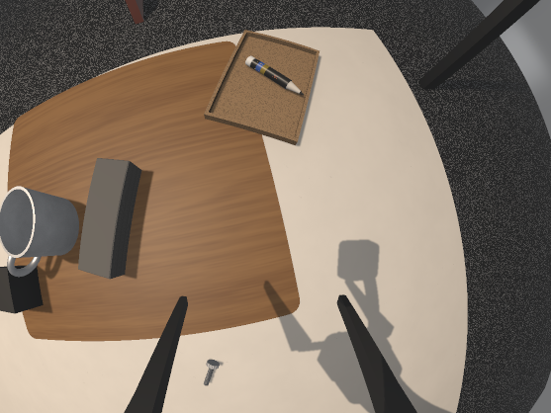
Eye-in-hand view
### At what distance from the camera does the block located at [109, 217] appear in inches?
Around 8.2in

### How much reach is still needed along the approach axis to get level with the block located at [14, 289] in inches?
Around 1.4in

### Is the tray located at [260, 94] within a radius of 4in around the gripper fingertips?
No

